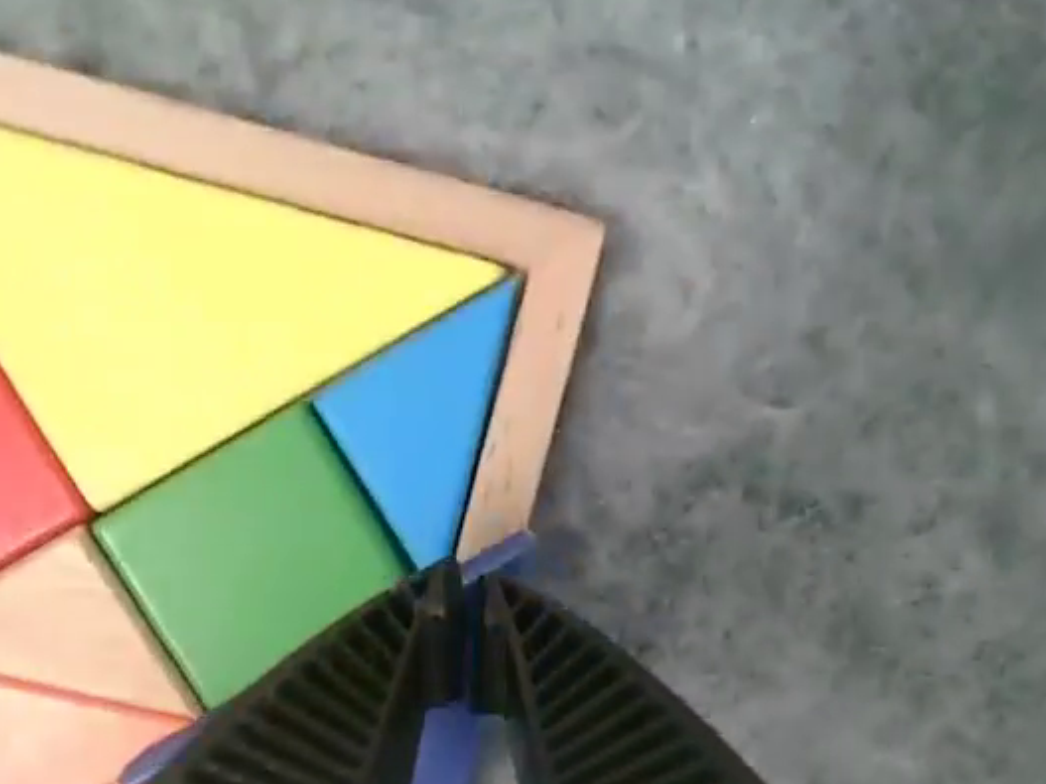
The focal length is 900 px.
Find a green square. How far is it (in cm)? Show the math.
Pixel: (262, 542)
Opposite edges: (147, 619), (359, 487)
Apparent size = sqrt((359 - 147)^2 + (619 - 487)^2) = 250 px
Physical size ≈ 3.8 cm
Distance = focal length * physical size / apparent size = 900 * 3.8 / 250 = 13.7 cm
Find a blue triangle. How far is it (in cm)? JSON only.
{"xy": [407, 417], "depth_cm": 13.9}
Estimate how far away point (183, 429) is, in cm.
13.6
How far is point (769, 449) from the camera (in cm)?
14.7
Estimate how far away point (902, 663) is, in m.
0.149
